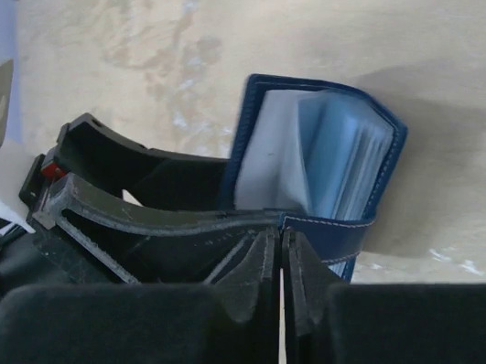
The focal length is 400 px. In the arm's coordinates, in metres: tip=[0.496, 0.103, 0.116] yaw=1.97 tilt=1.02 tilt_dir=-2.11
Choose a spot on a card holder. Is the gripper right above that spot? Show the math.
Card holder: at (319, 135)
Where the gripper would land: (336, 233)
Gap right in the image ≈ -0.014 m
Gap up in the image ≈ 0.043 m
Image right, in the arm's axes = (cos(yaw), sin(yaw)) = (cos(1.97), sin(1.97)) = (-0.389, 0.921)
Image up, in the arm's axes = (-sin(yaw), cos(yaw)) = (-0.921, -0.389)
Move = gap right * image right + gap up * image up = -0.014 * (-0.389, 0.921) + 0.043 * (-0.921, -0.389) = (-0.034, -0.030) m
Target = tip + move = (0.496, 0.103) + (-0.034, -0.030) = (0.462, 0.073) m
Length of the move = sqrt((-0.034)^2 + (-0.030)^2) = 0.045 m
Lined up (within 0.02 m)? 0.045 >= 0.02, so no
